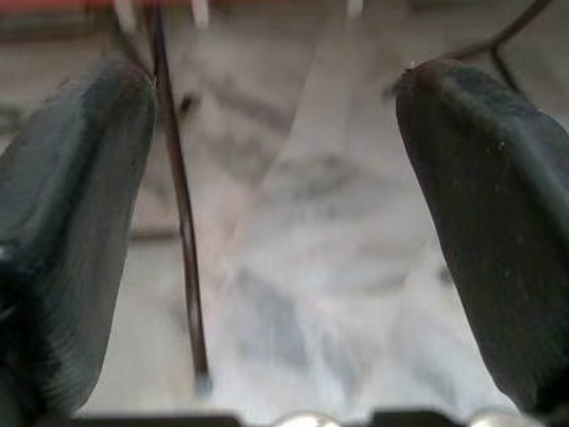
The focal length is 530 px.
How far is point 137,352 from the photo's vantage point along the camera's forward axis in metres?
0.846

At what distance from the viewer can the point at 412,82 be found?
0.302 ft

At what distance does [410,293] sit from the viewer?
909 millimetres

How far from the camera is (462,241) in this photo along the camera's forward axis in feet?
0.256

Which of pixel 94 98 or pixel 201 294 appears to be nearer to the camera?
pixel 94 98

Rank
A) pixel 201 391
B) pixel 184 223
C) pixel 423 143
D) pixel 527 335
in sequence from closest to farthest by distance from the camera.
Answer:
pixel 527 335, pixel 423 143, pixel 201 391, pixel 184 223

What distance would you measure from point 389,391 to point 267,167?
0.499 m

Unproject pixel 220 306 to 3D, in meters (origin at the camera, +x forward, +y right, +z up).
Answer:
(0.896, -0.109, -0.156)

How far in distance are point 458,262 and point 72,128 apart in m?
0.058

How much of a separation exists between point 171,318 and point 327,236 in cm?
31.5

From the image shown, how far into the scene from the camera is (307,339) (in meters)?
0.860

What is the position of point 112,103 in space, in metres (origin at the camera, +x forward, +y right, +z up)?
(0.075, -0.025, 0.016)

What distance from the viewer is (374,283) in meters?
0.921

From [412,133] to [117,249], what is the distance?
0.177ft

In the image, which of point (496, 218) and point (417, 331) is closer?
point (496, 218)

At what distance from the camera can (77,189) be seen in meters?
0.060

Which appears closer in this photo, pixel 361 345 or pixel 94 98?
pixel 94 98

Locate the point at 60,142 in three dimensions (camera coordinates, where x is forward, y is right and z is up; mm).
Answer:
(63, -28, 9)

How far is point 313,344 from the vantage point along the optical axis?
2.802 ft

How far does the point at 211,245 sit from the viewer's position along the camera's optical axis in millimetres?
971

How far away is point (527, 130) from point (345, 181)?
100.3cm

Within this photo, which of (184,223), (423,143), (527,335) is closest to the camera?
(527,335)

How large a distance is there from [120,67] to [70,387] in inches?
2.08
